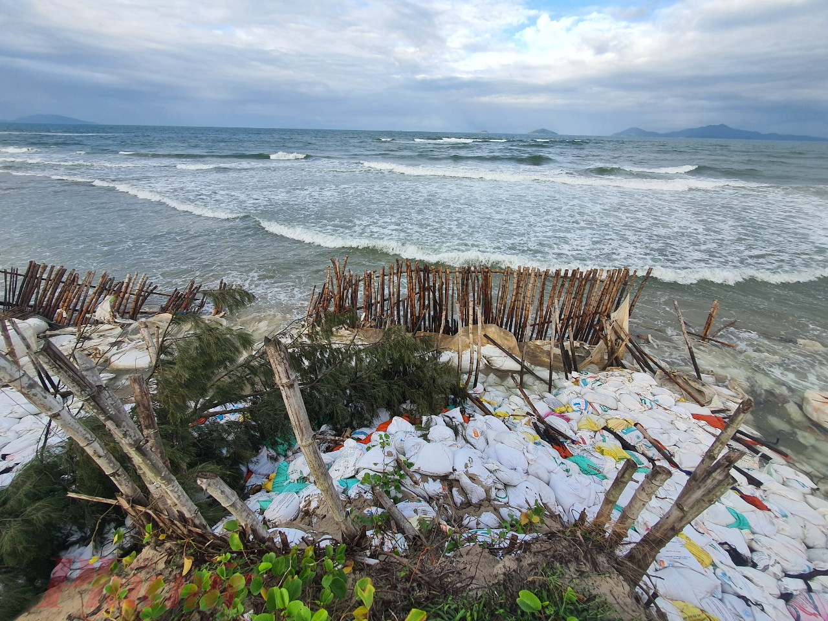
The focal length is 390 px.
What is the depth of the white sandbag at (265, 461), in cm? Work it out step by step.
Endpoints: (273, 450), (254, 474)
Physical span ≈ 28.6 cm
Span in the image = √((273 − 254)² + (474 − 450)²) = 31 px
Depth = focal length × physical span / span in the image = 390 × 28.6 / 31 = 359.8 cm
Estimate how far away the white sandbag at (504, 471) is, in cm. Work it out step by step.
Endpoints: (483, 464), (523, 480)
Physical span ≈ 36.3 cm
Span in the image = √((523 − 483)² + (480 − 464)²) = 43 px
Depth = focal length × physical span / span in the image = 390 × 36.3 / 43 = 329.2 cm
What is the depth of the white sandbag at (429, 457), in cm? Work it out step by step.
Endpoints: (411, 459), (453, 459)
Physical span ≈ 34.3 cm
Span in the image = 453 − 411 = 42 px
Depth = focal length × physical span / span in the image = 390 × 34.3 / 42 = 318.5 cm
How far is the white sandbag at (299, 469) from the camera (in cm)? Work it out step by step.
Endpoints: (298, 455), (307, 477)
Physical span ≈ 19.8 cm
Span in the image = √((307 − 298)² + (477 − 455)²) = 24 px
Depth = focal length × physical span / span in the image = 390 × 19.8 / 24 = 321.8 cm
